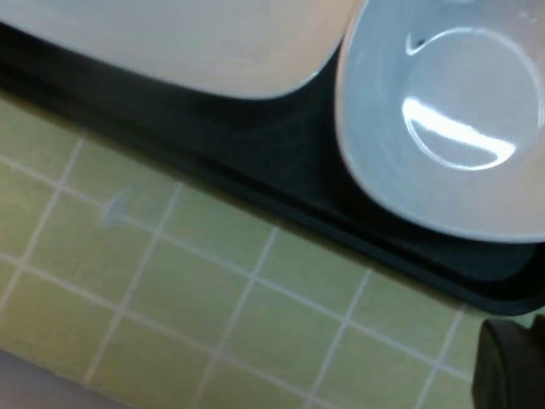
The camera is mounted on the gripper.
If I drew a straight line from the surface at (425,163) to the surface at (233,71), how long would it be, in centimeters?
9.3cm

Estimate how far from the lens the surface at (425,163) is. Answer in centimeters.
24.5cm

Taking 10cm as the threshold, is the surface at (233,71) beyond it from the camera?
yes

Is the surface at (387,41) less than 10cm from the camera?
no

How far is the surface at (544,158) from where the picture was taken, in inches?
9.4in

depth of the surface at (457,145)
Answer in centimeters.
24.9cm

